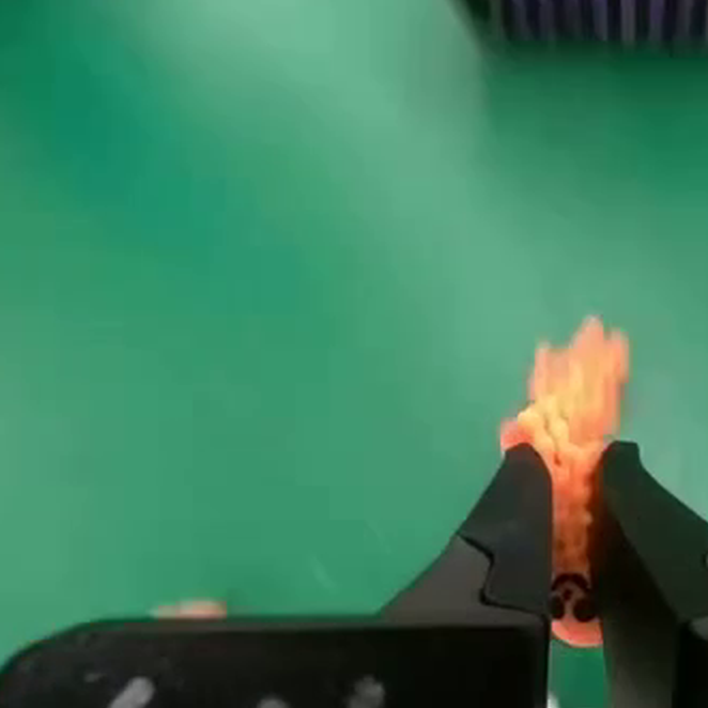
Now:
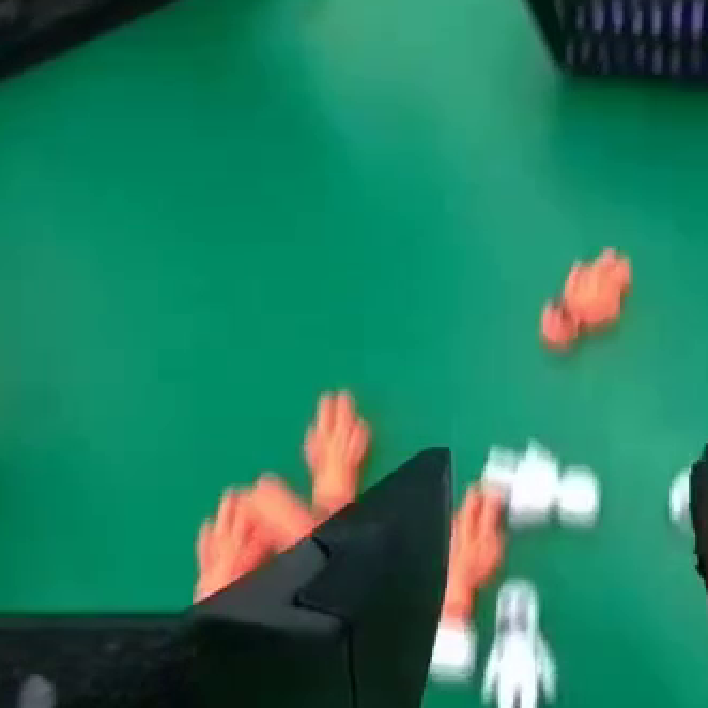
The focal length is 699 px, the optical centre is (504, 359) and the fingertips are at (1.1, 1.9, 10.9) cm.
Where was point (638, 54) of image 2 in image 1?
[599, 20]
